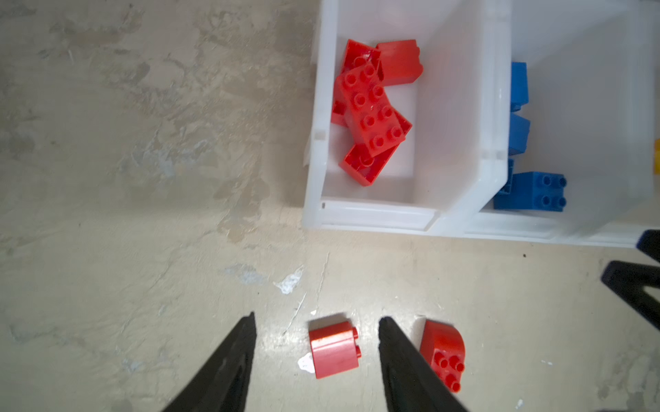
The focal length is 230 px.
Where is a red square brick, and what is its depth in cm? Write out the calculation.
Position in the image: (333, 349)
Opposite edges: (311, 352), (356, 341)
Span in pixels = √((356 - 311)² + (352 - 341)²) = 46 px
Real span ≈ 3.9 cm
Distance from the camera = focal length · real span / span in pixels = 230 · 3.9 / 46 = 19.5 cm
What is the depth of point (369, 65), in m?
0.174
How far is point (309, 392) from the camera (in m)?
0.208
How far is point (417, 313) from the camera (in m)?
0.225
